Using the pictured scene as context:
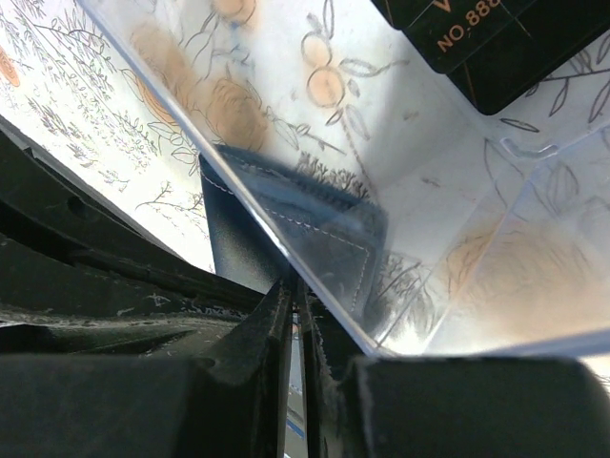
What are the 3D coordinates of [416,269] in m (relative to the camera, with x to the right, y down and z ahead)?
(0.035, 0.013, 0.132)

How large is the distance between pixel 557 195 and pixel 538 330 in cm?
4.3

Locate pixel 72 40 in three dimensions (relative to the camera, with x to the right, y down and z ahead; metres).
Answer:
(-0.109, -0.089, 0.191)

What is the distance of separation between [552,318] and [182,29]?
0.476ft

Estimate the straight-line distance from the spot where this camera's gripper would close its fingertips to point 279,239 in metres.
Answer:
0.02

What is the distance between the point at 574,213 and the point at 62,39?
0.22m

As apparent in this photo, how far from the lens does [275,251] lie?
0.549 ft

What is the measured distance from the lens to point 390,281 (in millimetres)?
142

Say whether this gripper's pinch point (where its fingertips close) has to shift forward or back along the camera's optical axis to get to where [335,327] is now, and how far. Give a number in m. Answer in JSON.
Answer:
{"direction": "back", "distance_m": 0.053}

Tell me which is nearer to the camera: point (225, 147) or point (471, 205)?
point (471, 205)

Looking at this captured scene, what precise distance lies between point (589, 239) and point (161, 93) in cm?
15.5

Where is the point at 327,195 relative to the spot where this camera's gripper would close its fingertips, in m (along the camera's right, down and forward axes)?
(0.011, -0.031, -0.010)

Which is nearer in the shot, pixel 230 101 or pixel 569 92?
pixel 569 92

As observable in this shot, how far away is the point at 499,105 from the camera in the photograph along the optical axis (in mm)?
86

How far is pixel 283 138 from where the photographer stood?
138 millimetres

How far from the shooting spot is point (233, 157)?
16.0 centimetres

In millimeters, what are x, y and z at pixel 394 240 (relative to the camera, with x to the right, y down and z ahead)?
(28, 4, 131)

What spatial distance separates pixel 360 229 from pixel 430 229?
0.03 m

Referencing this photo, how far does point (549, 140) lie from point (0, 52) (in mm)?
312

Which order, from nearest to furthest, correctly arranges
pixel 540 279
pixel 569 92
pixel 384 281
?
pixel 569 92 → pixel 540 279 → pixel 384 281

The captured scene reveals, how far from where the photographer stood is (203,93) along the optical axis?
0.15 meters

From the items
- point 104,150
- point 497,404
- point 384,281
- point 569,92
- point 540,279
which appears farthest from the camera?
point 104,150

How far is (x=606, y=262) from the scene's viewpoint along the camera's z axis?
0.09 meters

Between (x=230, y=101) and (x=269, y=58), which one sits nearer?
(x=269, y=58)

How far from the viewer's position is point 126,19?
6.18 inches

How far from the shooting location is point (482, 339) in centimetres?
13.0

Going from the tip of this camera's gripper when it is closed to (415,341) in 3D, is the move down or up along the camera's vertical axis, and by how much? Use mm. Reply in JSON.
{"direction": "down", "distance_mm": 21}
